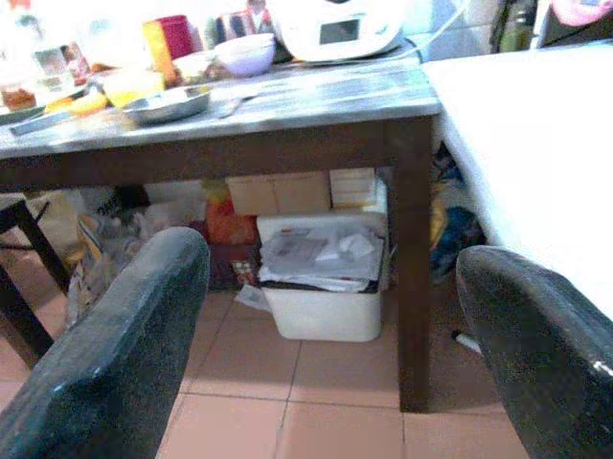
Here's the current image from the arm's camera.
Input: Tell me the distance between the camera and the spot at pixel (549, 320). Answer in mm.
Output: 67 mm
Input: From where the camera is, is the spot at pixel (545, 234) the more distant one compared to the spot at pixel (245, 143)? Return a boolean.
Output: false
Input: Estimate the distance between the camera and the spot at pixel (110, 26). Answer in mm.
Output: 1189 mm
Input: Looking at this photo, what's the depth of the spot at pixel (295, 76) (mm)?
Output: 823 mm
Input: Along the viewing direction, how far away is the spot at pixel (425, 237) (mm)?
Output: 640 mm
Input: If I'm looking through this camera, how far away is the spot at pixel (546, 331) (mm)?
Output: 67 mm
